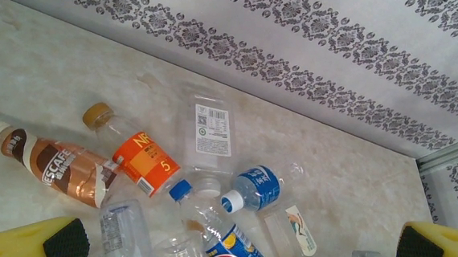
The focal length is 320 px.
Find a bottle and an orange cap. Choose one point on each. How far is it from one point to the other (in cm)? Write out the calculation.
Bottle: pixel (231, 250), depth ~ 42.2 cm
Orange cap: pixel (93, 113), depth ~ 43.3 cm
Offset in the image plane ~ 26.3 cm
Depth offset = 43.3 - 42.2 = 1.1 cm
Straight-line distance = sqrt(offset in the image plane**2 + depth offset**2) = sqrt(26.3**2 + 1.1**2) = 26.3 cm
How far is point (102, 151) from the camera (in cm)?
45.6
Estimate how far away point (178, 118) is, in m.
0.547
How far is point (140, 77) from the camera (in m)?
0.547
